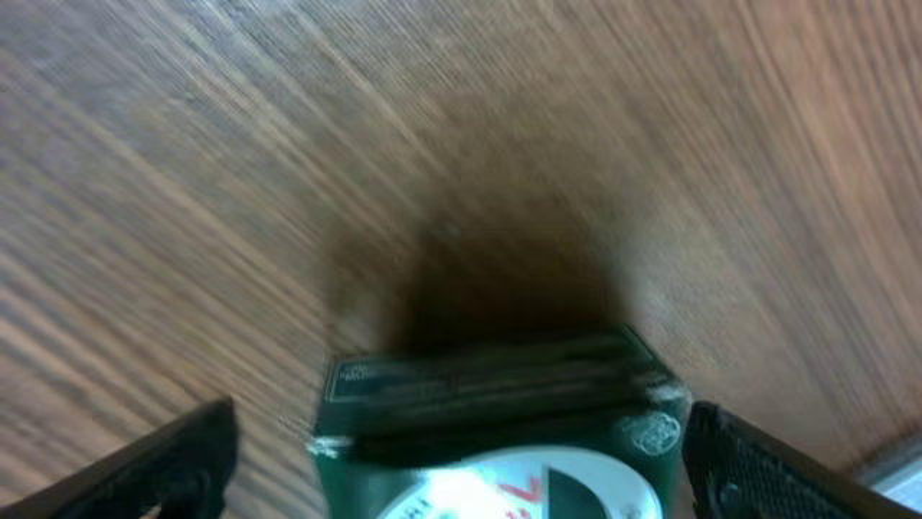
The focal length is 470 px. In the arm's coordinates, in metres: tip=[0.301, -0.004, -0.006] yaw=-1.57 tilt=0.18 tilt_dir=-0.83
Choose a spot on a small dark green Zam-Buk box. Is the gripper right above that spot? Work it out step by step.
Small dark green Zam-Buk box: pixel (520, 431)
Spot straight below the gripper: (458, 425)
Error right in the picture ≈ 0.007 m
Error up in the picture ≈ 0.013 m
Picture right, in the arm's axes = (cos(yaw), sin(yaw)) = (cos(-1.57), sin(-1.57)) = (0.001, -1.000)
Picture up, in the arm's axes = (-sin(yaw), cos(yaw)) = (1.000, 0.001)
Move = error right × picture right + error up × picture up = 0.007 × (0.001, -1.000) + 0.013 × (1.000, 0.001) = (0.013, -0.007) m
New position = tip + move = (0.301, -0.004) + (0.013, -0.007) = (0.314, -0.011) m
Distance to move = √(0.013² + (-0.007)²) = 0.015 m
Lined up (within 0.02 m)? 0.015 < 0.02, so yes
